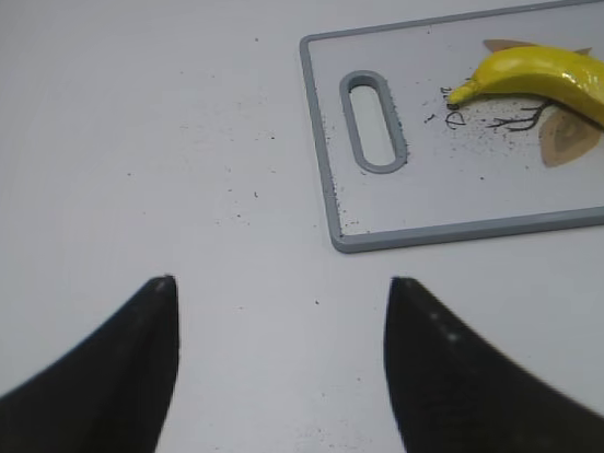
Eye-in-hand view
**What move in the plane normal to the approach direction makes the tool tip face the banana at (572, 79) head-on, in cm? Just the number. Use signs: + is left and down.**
(-21.7, +0.0)

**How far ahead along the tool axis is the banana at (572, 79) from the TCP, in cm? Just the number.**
29.6

